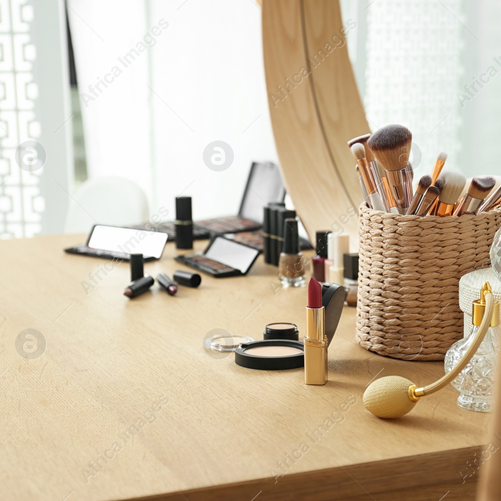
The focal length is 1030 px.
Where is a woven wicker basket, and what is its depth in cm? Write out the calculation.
Pixel: (417, 279)
Endpoints: (380, 354), (449, 215)
Size in the image = √((449 - 380)² + (354 - 215)²) = 155 px
Actual size ≈ 15.0 cm
Depth = focal length × actual size / size in the image = 1030 × 15.0 / 155 = 99.7 cm
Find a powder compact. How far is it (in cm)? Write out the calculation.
Pixel: (288, 337)
Endpoints: (243, 366), (343, 300)
Size in the image = √((343 - 243)² + (366 - 300)²) = 120 px
Actual size ≈ 11.9 cm
Depth = focal length × actual size / size in the image = 1030 × 11.9 / 120 = 102.1 cm
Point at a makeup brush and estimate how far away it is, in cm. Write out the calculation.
Pixel: (395, 161)
Endpoints: (387, 125), (404, 213)
Size in the image = √((404 - 387)² + (213 - 125)²) = 90 px
Actual size ≈ 8.5 cm
Depth = focal length × actual size / size in the image = 1030 × 8.5 / 90 = 97.3 cm
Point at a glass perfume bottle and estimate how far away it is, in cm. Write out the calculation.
Pixel: (481, 360)
Endpoints: (470, 409), (485, 281)
Size in the image = √((485 - 470)² + (409 - 281)²) = 129 px
Actual size ≈ 11.3 cm
Depth = focal length × actual size / size in the image = 1030 × 11.3 / 129 = 90.2 cm
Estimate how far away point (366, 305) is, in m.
1.043
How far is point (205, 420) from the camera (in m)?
0.887
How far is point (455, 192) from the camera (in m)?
0.973
